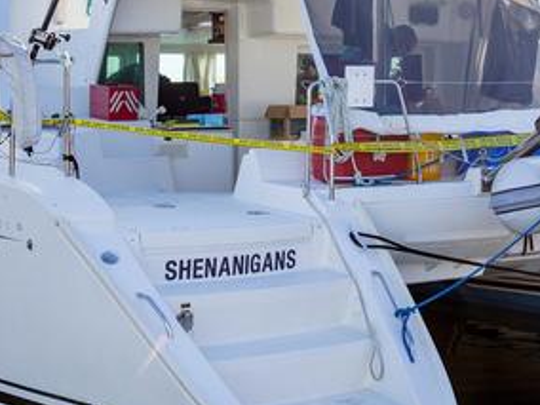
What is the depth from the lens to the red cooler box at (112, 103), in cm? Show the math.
Edge pixels: (89, 103), (142, 103)
True size across the view ≈ 30.3 cm
Apparent size = 142 − 89 = 53 px
Focal length ≈ 1360 px
Distance from the camera = focal length × true size / apparent size = 1360 × 30.3 / 53 = 777.5 cm
